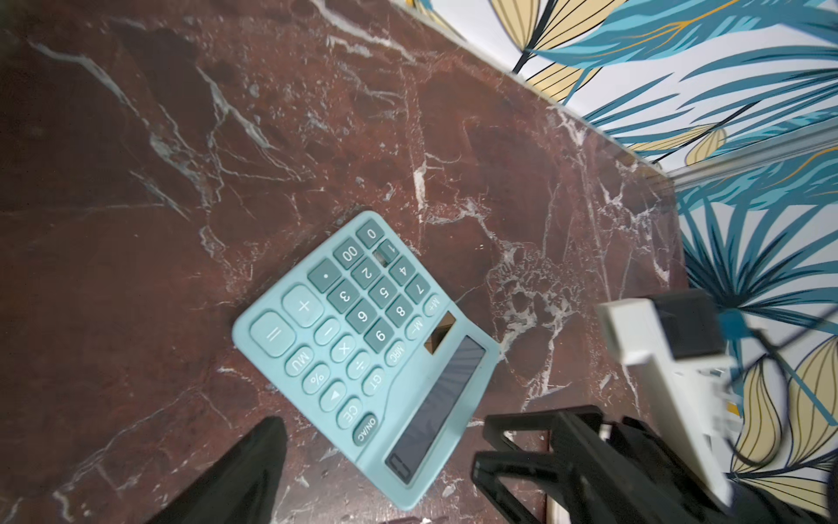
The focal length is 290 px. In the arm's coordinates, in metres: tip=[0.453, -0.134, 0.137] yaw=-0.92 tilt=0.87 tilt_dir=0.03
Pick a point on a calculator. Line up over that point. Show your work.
Calculator: at (356, 333)
Where the gripper would land: (323, 380)
Gap right in the picture ≈ 0.020 m
Gap up in the picture ≈ 0.025 m
Picture right, in the arm's axes = (cos(yaw), sin(yaw)) = (cos(-0.92), sin(-0.92)) = (0.606, -0.796)
Picture up, in the arm's axes = (-sin(yaw), cos(yaw)) = (0.796, 0.606)
Move = gap right · picture right + gap up · picture up = 0.020 · (0.606, -0.796) + 0.025 · (0.796, 0.606) = (0.032, -0.001) m
Goal = tip + move = (0.453, -0.134) + (0.032, -0.001) = (0.485, -0.135) m
Length of the move = √(0.032² + (-0.001)²) = 0.032 m
Lined up before the move (within 0.02 m)? 0.032 ≥ 0.02, so no
